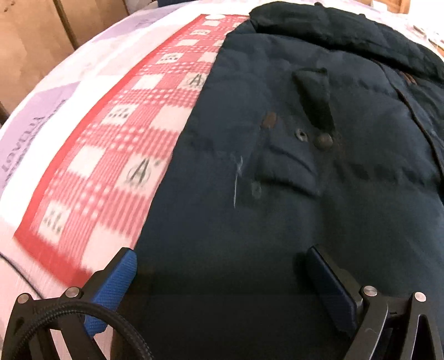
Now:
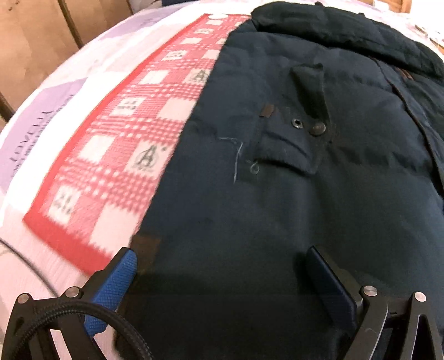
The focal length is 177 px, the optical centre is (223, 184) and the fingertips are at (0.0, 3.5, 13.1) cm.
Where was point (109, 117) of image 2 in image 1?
[100, 125]
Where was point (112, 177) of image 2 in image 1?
[102, 194]
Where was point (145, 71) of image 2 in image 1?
[138, 75]
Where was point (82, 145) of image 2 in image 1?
[71, 156]
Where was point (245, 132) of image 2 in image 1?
[246, 146]
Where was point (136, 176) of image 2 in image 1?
[127, 194]
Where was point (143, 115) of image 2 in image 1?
[136, 124]
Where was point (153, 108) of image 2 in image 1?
[147, 117]
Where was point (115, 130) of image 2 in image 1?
[105, 140]
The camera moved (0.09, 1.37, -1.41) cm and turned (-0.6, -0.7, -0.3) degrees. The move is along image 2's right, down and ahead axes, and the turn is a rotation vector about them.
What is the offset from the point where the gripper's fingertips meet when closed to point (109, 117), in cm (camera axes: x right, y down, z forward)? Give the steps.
Match in image 1: (100, 125)
Lens distortion: too large to triangulate
Estimated depth ≈ 18.0 cm
Right of the camera ≈ -14.6 cm
Down from the camera ≈ -8.7 cm
Offset = (right, down, depth) - fingertips = (-14.6, -8.7, 18.0) - (0.0, 3.5, 13.1) = (-14.6, -12.2, 4.9) cm
Would closing now pinch that exact spot? no
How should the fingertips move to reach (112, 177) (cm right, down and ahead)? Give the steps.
Match in image 1: (102, 194)
Lens distortion: too large to triangulate
Estimated depth ≈ 14.6 cm
Right of the camera ≈ -10.7 cm
Down from the camera ≈ -0.8 cm
Offset = (right, down, depth) - fingertips = (-10.7, -0.8, 14.6) - (0.0, 3.5, 13.1) = (-10.7, -4.3, 1.5) cm
Would closing now pinch that exact spot? no
